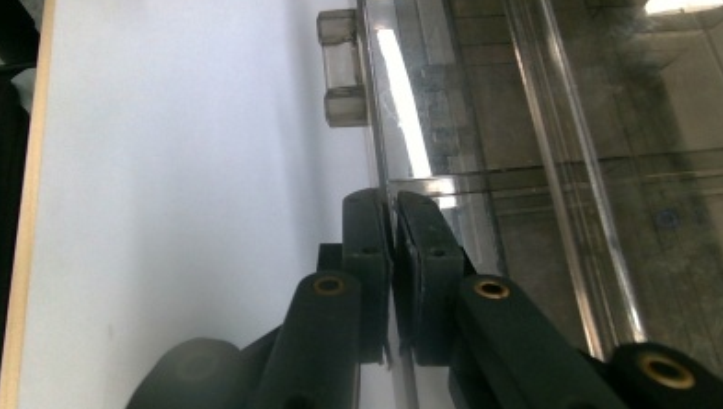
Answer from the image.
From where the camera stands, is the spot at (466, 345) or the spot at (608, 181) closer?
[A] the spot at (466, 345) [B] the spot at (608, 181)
A
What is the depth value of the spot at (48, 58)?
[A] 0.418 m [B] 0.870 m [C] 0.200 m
C
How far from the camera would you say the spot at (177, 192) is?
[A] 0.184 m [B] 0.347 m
A
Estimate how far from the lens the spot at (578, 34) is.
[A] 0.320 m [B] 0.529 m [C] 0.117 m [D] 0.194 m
D
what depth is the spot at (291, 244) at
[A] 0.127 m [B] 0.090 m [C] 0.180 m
C
